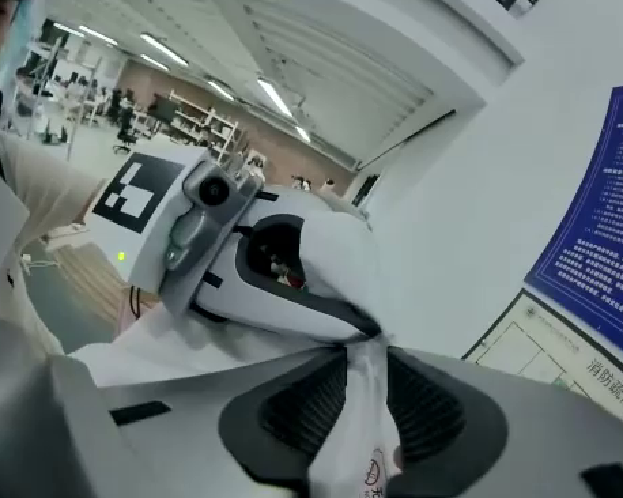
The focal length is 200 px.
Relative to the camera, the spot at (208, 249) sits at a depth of 129 millimetres.
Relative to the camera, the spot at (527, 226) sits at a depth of 232 millimetres.
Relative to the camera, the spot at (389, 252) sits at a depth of 815 millimetres.
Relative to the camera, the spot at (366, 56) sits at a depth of 1176 millimetres.
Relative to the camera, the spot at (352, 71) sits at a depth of 1495 millimetres.
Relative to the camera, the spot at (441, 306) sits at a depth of 366 millimetres.
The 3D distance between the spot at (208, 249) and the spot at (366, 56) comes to 1838 millimetres.
